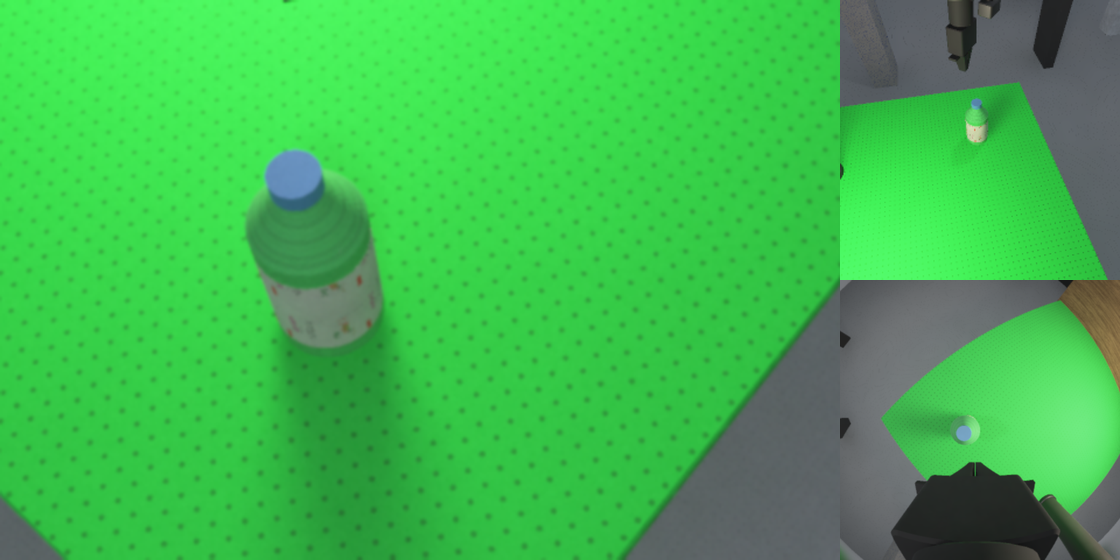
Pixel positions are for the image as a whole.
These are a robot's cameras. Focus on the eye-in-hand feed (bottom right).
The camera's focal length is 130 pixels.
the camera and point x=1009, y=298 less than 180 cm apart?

Yes

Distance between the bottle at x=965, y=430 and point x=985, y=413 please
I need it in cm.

About 17.6 cm.

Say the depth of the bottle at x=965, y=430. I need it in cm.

It's roughly 25.8 cm from the lens.

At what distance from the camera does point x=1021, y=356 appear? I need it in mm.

422 mm from the camera.

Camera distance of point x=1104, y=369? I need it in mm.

Depth: 453 mm.

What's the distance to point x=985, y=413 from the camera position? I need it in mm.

Roughly 422 mm from the viewpoint.

